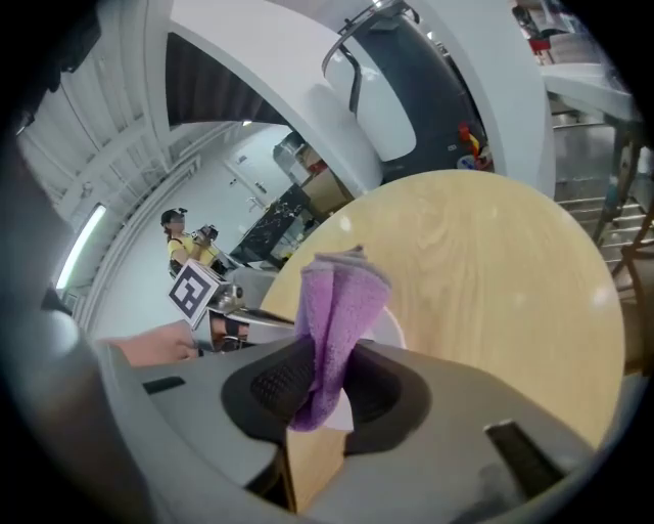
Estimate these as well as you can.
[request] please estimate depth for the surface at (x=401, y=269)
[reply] Maybe 18.5 centimeters.
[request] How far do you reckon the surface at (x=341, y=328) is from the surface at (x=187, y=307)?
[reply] Best guess: 18.9 centimeters.
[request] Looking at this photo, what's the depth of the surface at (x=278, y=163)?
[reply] Close to 193.0 centimeters.
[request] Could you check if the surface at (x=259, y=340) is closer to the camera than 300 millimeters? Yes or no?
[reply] Yes
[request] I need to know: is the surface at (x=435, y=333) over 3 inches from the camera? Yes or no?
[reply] Yes
